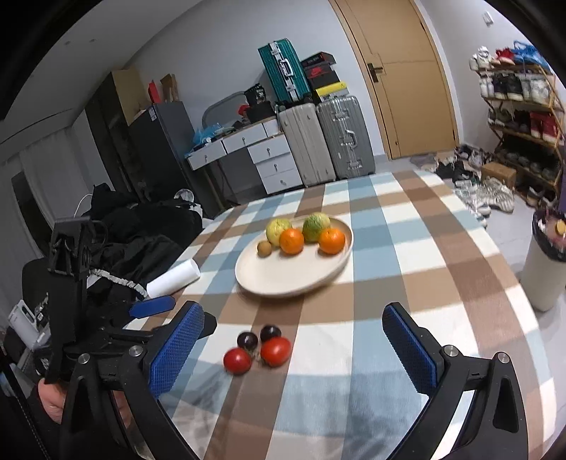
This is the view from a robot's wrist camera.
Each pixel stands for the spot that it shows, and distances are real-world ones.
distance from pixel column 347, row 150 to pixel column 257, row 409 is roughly 177.4 centimetres
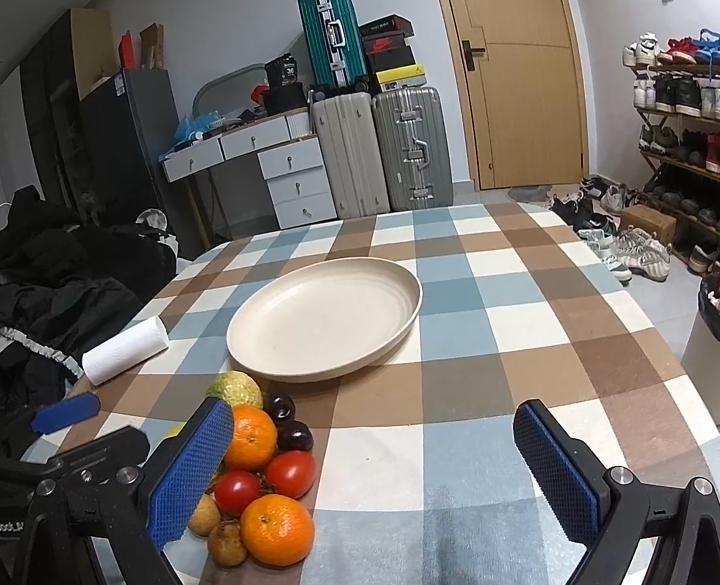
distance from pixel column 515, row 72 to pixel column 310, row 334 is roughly 235.3 centimetres
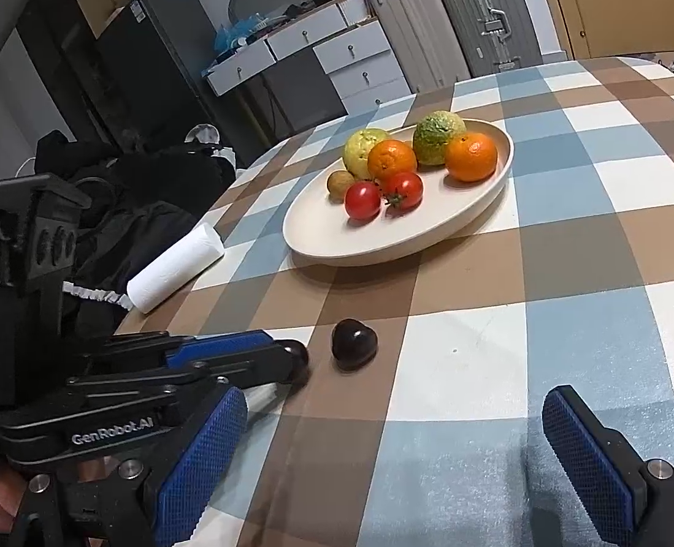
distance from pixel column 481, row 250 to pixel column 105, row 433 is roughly 21.5 centimetres
